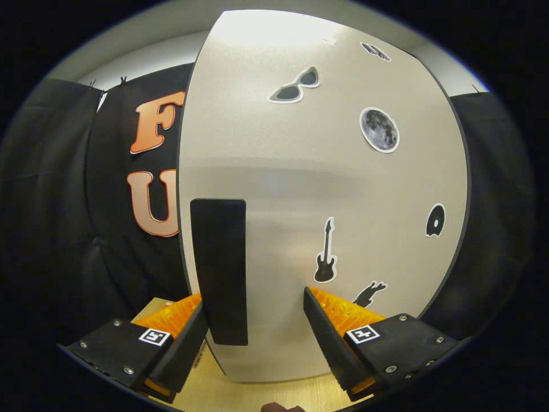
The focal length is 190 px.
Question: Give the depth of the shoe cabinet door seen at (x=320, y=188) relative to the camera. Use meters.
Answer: 0.135

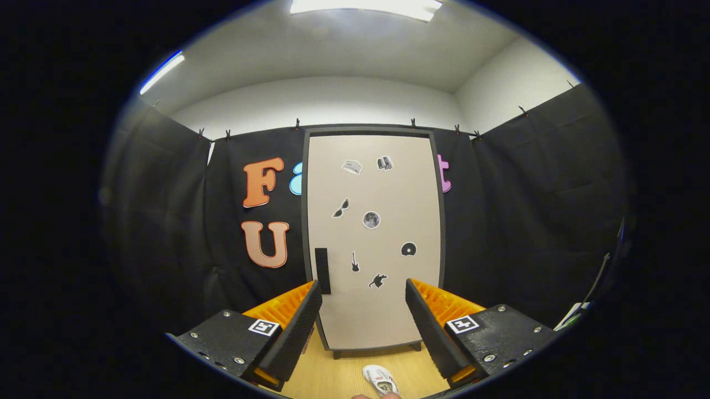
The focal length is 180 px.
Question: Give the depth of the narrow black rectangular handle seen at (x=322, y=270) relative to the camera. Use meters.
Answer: 0.399

